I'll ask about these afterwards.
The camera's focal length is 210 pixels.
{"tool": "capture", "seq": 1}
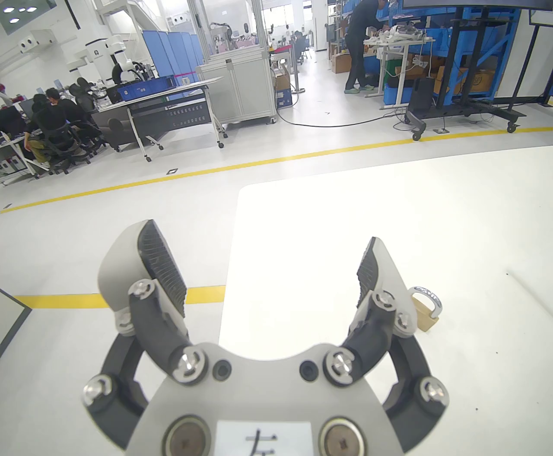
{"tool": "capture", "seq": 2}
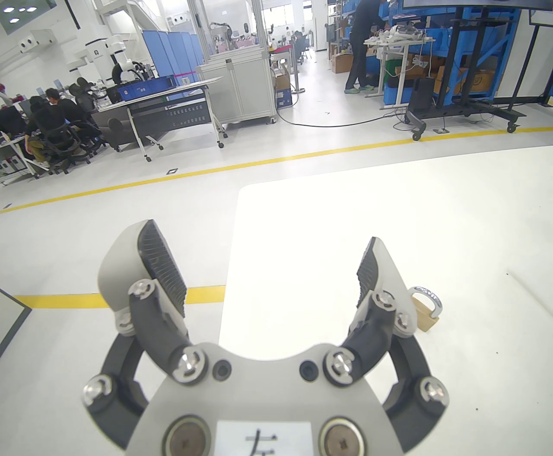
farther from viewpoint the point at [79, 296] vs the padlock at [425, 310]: the point at [79, 296]
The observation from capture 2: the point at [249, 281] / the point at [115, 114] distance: 414 centimetres
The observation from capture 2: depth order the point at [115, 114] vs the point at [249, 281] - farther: the point at [115, 114]
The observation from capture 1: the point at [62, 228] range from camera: 208 centimetres
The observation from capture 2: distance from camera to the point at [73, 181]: 300 centimetres
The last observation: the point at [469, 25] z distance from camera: 146 centimetres
